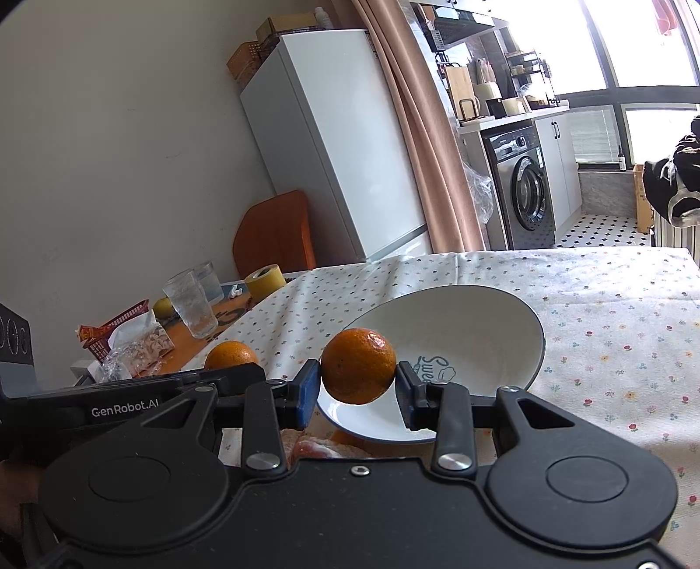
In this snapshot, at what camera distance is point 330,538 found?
39mm

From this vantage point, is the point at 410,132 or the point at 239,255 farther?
the point at 239,255

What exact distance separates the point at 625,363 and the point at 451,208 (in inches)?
43.93

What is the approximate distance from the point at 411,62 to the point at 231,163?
2.941ft

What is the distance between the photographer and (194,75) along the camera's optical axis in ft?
3.719

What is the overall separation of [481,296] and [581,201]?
102.46 inches

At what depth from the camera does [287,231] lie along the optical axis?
1.234m

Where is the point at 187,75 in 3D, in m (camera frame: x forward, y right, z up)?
(1.117, -0.797, 0.993)

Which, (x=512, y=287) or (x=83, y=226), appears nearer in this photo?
(x=512, y=287)

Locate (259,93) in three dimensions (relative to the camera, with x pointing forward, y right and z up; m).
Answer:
(1.122, -0.410, 0.802)

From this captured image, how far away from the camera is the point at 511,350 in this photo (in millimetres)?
259

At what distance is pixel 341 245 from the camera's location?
120.4 cm

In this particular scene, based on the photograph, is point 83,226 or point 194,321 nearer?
point 194,321

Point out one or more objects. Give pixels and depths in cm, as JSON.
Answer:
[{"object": "plate", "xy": [489, 324], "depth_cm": 30.0}]

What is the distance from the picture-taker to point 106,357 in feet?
1.511

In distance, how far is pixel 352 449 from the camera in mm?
208

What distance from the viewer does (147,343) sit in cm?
54.6

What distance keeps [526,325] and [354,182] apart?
0.929 meters
